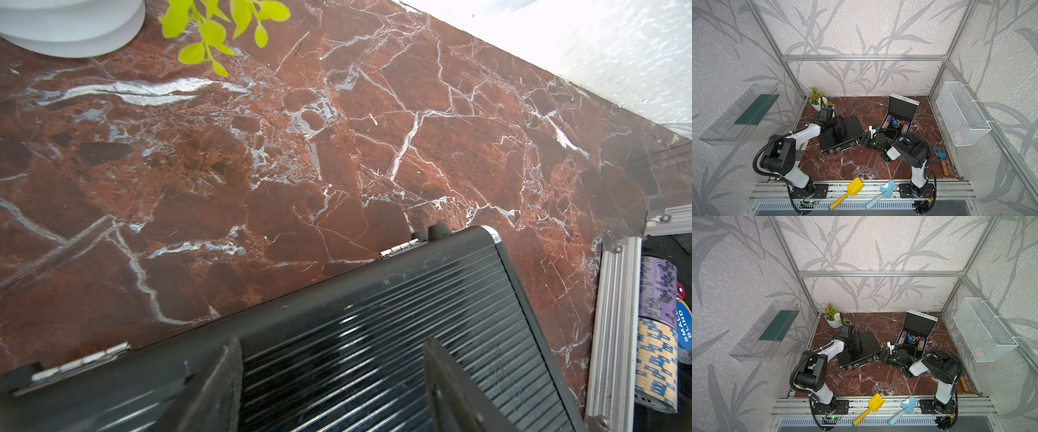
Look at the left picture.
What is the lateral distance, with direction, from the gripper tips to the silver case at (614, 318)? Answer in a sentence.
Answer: For the fingers to line up with the silver case at (614, 318), the hand should shift 28.1cm to the right.
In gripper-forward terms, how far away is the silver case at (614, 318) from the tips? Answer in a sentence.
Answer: Only counting the approach direction, the silver case at (614, 318) is forward of the fingertip plane by 11.7cm.
